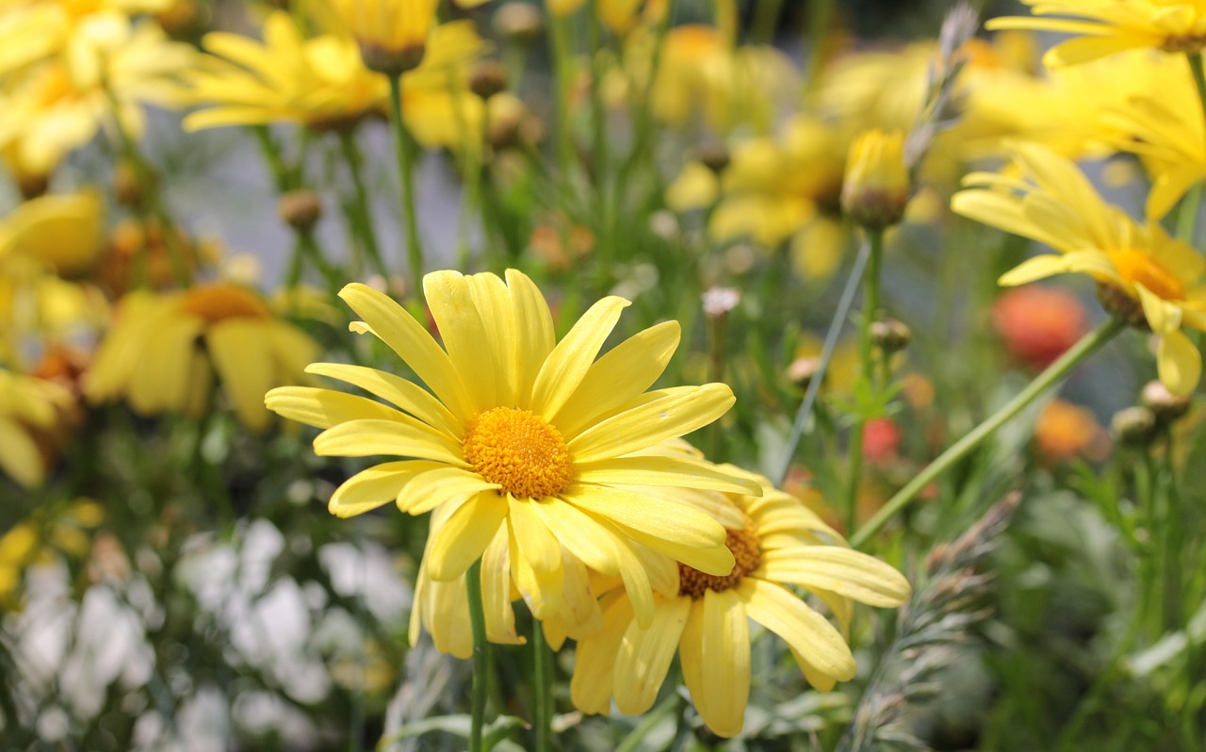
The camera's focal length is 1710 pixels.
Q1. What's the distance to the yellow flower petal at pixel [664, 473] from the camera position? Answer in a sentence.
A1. In camera coordinates, the yellow flower petal at pixel [664, 473] has a depth of 22.2 centimeters.

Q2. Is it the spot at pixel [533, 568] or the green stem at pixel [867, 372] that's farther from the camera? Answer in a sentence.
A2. When the spot at pixel [533, 568] and the green stem at pixel [867, 372] are compared by camera distance, the farther is the green stem at pixel [867, 372].

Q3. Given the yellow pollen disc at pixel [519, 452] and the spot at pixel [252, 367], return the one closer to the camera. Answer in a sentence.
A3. In this photo, of the yellow pollen disc at pixel [519, 452] and the spot at pixel [252, 367], the one closer to the camera is the yellow pollen disc at pixel [519, 452].

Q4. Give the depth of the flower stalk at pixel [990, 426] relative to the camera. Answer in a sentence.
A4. Looking through the camera, the flower stalk at pixel [990, 426] is about 25.4 centimeters away.

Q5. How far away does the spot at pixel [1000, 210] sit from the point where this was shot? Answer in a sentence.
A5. From where the picture was taken, the spot at pixel [1000, 210] is about 26.3 centimeters away.

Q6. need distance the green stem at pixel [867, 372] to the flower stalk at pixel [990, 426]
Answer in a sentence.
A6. The segment joining the green stem at pixel [867, 372] and the flower stalk at pixel [990, 426] has a length of 2.9 centimeters.

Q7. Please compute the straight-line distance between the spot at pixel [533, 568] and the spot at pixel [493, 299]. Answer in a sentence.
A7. The spot at pixel [533, 568] and the spot at pixel [493, 299] sit about 4.6 centimeters from each other.

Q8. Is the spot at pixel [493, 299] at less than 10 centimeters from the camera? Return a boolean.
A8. False

